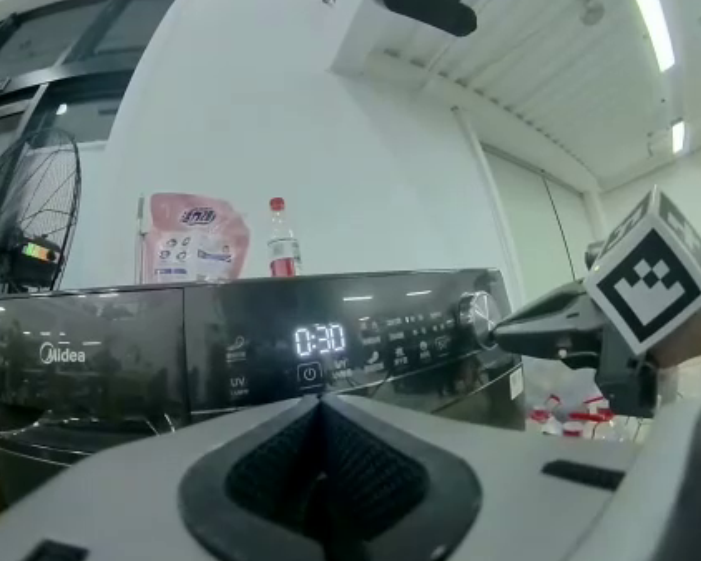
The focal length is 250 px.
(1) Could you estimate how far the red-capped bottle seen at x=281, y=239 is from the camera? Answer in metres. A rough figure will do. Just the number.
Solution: 0.45
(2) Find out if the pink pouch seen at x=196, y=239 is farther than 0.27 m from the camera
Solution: Yes.
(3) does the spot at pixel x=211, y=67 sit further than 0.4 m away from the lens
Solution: Yes.
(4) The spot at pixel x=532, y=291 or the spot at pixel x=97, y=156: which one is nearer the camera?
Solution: spot at pixel x=97, y=156
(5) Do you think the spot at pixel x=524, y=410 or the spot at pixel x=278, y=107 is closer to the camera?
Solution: spot at pixel x=524, y=410
